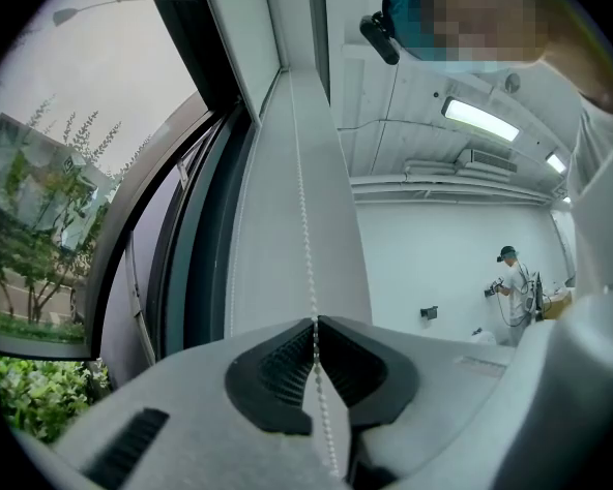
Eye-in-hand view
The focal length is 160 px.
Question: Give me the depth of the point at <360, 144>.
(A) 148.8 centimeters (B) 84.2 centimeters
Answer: (A)

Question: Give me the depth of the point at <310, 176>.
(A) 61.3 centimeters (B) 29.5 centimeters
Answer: (B)

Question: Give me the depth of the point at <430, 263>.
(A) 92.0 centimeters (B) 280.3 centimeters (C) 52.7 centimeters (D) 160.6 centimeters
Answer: (D)

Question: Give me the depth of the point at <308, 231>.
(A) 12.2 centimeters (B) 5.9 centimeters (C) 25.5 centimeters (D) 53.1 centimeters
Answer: (C)

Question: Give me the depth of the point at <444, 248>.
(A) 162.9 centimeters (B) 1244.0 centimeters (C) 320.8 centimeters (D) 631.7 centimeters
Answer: (A)

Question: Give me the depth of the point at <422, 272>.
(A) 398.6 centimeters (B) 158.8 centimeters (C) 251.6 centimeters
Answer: (B)

